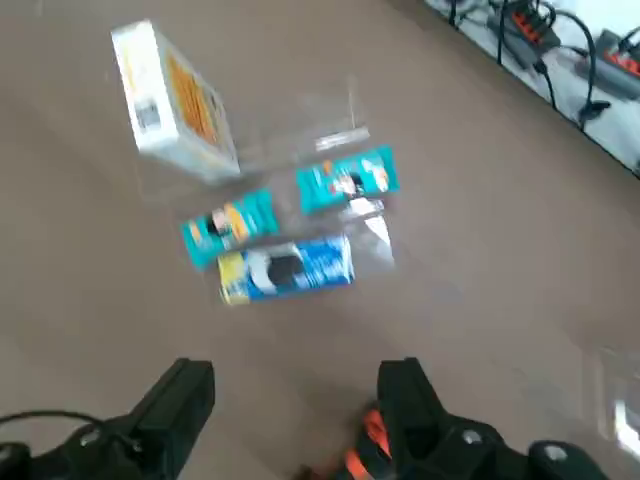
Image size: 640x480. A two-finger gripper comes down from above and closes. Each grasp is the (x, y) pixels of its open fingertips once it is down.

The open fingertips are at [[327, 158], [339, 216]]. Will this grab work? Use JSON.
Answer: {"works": true}

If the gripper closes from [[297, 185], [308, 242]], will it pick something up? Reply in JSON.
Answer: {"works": false, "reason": "finger_hits_object"}

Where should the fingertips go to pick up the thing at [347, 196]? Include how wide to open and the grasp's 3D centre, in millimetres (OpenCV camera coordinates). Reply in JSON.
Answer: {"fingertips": [[340, 156], [353, 211]], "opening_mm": 73, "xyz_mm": [31, -78, 499]}

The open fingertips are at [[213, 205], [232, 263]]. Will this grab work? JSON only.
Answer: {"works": true}

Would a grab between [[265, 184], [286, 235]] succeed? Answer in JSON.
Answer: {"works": false, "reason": "off_balance"}

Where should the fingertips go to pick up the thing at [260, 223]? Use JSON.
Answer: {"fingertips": [[224, 203], [245, 253]]}

